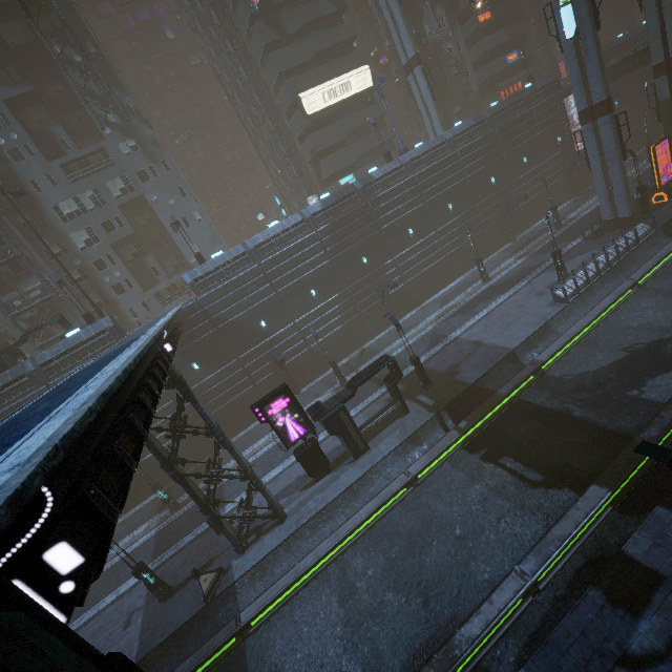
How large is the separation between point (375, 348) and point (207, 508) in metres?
19.9

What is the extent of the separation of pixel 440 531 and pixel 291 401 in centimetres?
938

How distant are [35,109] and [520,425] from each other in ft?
169

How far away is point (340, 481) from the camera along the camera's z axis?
18703 mm

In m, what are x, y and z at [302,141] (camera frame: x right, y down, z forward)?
(-4.27, -25.16, 43.41)

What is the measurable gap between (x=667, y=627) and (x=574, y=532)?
3.10 meters

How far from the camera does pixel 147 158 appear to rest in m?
36.8

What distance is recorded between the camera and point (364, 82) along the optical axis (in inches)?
1647

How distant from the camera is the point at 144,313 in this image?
3866cm

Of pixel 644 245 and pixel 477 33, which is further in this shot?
pixel 477 33

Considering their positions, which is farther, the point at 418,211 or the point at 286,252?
the point at 418,211

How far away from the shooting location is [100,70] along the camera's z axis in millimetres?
34375

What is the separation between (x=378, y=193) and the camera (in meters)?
32.8

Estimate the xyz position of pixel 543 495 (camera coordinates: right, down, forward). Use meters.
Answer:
(8.55, 6.56, 13.86)

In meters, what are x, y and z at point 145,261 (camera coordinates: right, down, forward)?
(-22.32, -8.67, 39.34)

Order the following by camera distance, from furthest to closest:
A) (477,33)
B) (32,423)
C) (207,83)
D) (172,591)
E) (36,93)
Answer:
(207,83) → (477,33) → (36,93) → (172,591) → (32,423)

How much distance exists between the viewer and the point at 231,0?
3797 centimetres

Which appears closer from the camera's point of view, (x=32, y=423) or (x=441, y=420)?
(x=32, y=423)

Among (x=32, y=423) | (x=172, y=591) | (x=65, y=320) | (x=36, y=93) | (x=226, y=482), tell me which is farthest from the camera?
(x=36, y=93)

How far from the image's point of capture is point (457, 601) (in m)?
12.1

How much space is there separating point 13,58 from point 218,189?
104ft

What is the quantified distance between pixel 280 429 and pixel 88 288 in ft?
103

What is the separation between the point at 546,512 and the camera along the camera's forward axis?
13211 mm
